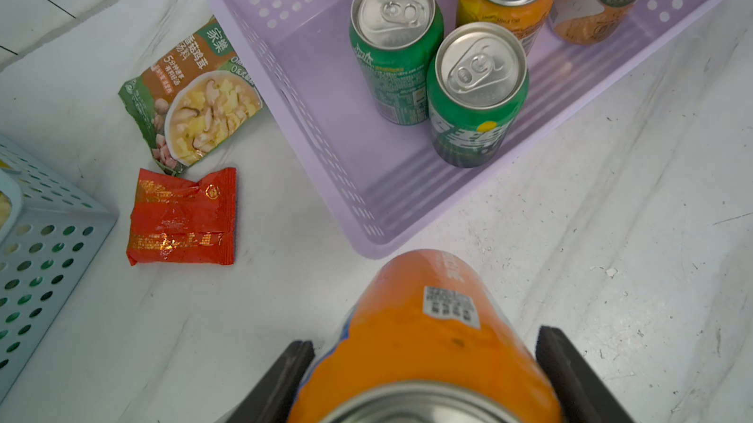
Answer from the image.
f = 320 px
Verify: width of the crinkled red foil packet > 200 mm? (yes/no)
No
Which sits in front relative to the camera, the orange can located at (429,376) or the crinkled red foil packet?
The orange can
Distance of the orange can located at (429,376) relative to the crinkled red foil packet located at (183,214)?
303 mm
